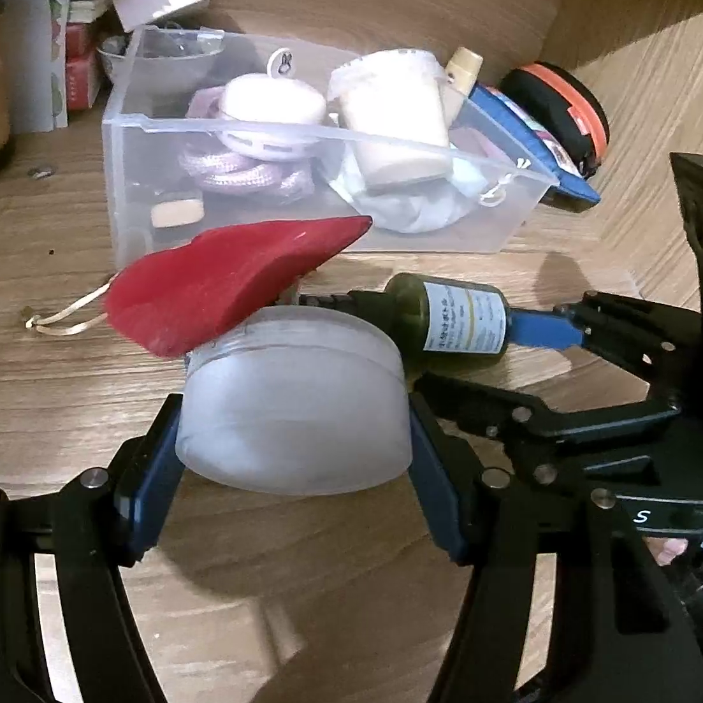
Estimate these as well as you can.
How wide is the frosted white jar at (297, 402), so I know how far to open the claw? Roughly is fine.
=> Approximately 2 inches.
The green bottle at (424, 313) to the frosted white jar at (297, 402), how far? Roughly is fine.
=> Roughly 3 inches in a straight line.
